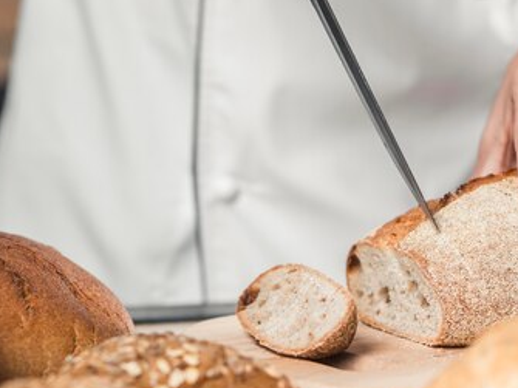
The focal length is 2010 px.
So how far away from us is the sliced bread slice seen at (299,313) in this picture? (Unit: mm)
about 1204 millimetres
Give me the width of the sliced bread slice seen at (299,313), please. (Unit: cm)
about 5.4 centimetres
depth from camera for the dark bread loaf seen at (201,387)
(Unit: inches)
about 39.1 inches
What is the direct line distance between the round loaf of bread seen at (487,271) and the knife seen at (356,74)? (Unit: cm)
about 14.8 centimetres
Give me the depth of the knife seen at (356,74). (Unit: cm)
about 126.1 centimetres
